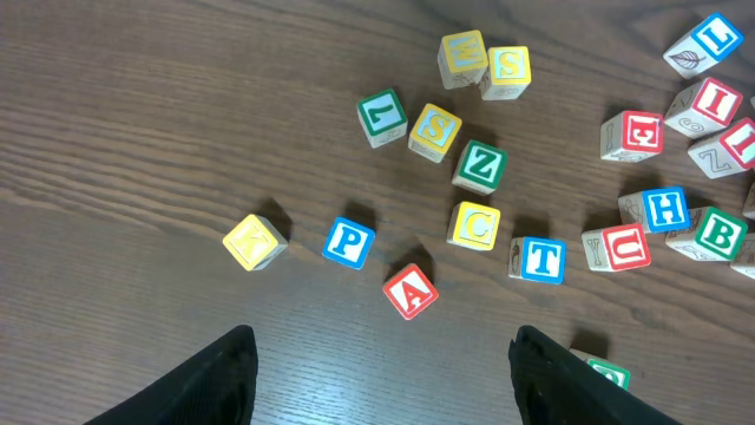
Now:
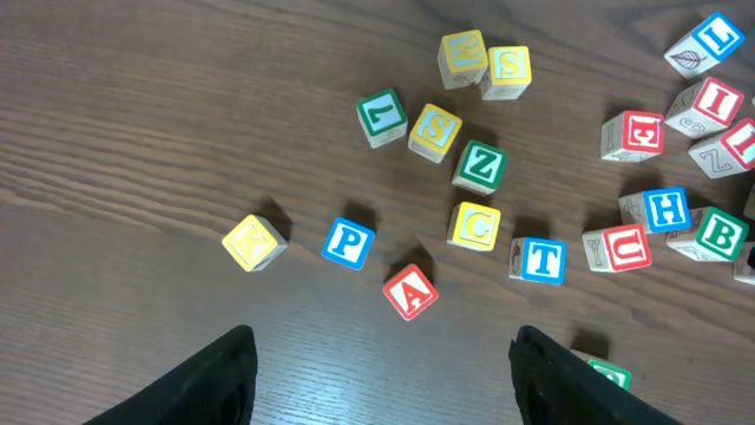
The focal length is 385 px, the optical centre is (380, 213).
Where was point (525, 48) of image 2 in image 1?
[525, 49]
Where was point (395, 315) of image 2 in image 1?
[395, 315]
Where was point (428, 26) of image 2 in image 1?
[428, 26]
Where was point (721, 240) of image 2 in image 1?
[720, 239]
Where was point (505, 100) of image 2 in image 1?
[505, 100]
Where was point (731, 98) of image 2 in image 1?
[730, 98]
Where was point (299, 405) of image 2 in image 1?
[299, 404]
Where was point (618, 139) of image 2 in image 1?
[618, 139]
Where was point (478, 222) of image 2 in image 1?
[478, 222]
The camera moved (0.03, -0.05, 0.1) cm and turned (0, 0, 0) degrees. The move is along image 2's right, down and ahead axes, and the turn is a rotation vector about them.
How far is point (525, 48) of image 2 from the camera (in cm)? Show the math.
In image 1: (525, 49)
Lens distortion: small
With the camera's turn undone = (525, 49) rotated by (0, 0, 0) degrees = (525, 49)
Shift in y = 49 - 48 = 1 px, too small to triangulate
Depth by eye ≈ 28.8 cm
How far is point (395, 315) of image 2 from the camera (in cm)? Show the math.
In image 1: (395, 315)
Lens distortion: small
With the camera's turn undone = (395, 315) rotated by (0, 0, 0) degrees = (395, 315)
Shift in x = 395 - 395 = 0 px, too small to triangulate
Depth by eye ≈ 29.7 cm
